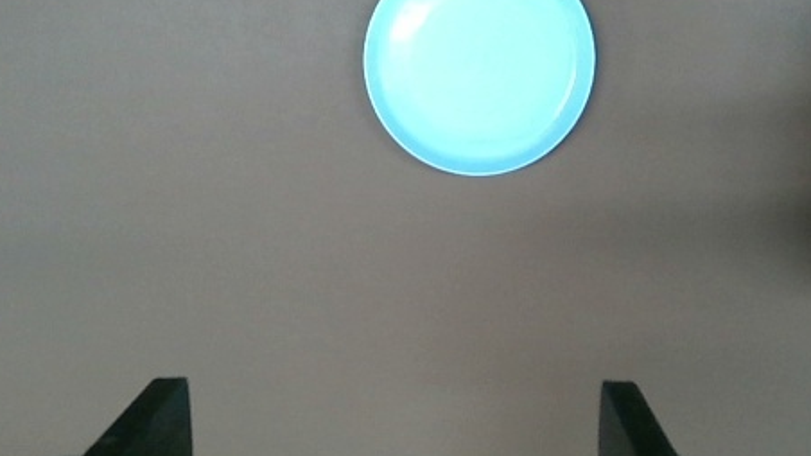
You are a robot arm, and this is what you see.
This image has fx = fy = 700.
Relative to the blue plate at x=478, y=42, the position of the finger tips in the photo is lower.
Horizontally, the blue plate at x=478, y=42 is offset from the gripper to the right.
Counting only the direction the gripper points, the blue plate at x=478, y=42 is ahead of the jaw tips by 0.414 meters.
